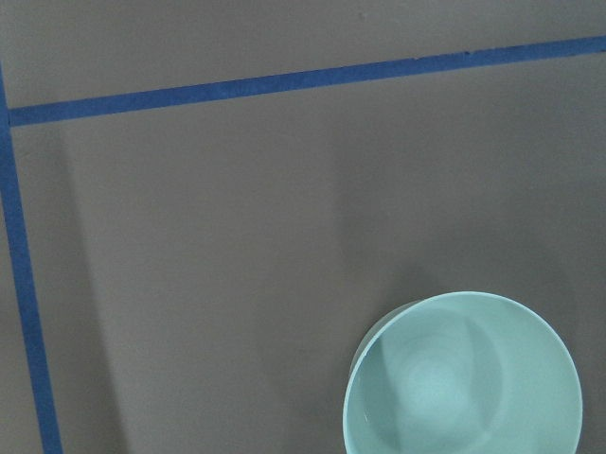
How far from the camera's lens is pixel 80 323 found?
23.7 centimetres

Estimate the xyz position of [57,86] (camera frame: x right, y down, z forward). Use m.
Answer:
(-0.133, -0.077, 0.236)

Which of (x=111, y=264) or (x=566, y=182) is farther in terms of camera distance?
(x=566, y=182)

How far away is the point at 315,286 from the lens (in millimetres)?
248

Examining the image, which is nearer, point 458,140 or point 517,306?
point 517,306

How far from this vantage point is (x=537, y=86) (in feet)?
0.856

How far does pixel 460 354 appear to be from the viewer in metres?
0.254

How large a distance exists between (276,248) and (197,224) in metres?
0.046

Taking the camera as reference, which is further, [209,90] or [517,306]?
[209,90]

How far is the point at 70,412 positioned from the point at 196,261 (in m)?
0.105

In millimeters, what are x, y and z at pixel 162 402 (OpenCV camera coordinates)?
(-77, 94, 240)

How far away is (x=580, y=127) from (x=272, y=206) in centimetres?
19.1

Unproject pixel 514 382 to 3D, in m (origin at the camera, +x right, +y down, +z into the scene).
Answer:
(0.120, 0.087, 0.249)

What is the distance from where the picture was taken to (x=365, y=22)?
25.2 centimetres

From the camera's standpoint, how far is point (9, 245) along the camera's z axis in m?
0.234

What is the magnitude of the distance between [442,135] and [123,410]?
235mm

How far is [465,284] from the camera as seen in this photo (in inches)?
10.09

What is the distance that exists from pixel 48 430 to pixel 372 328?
18.3 centimetres

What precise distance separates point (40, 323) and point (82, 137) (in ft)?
0.336

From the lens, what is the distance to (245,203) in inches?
9.64

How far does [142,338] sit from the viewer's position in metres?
0.240
